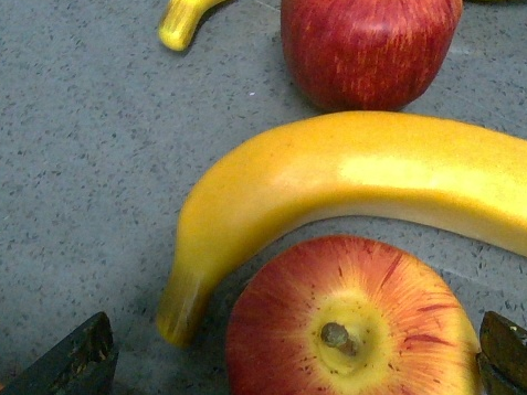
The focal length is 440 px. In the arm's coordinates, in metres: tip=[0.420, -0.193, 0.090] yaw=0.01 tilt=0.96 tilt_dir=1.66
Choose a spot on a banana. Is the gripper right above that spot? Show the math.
Banana: at (509, 192)
Spot straight below the gripper: (287, 327)
Gap right in the picture ~ 0.077 m
Gap up in the picture ~ 0.050 m
Picture right, in the arm's axes = (cos(yaw), sin(yaw)) = (cos(0.01), sin(0.01)) = (1.000, 0.010)
Picture up, in the arm's axes = (-sin(yaw), cos(yaw)) = (-0.010, 1.000)
Move = gap right * picture right + gap up * picture up = 0.077 * (1.000, 0.010) + 0.050 * (-0.010, 1.000) = (0.076, 0.051) m
Goal = tip + move = (0.420, -0.193) + (0.076, 0.051) = (0.496, -0.142) m
Distance to move = sqrt(0.076**2 + 0.051**2) = 0.092 m
Lined up (within 0.02 m)? 0.092 >= 0.02, so no
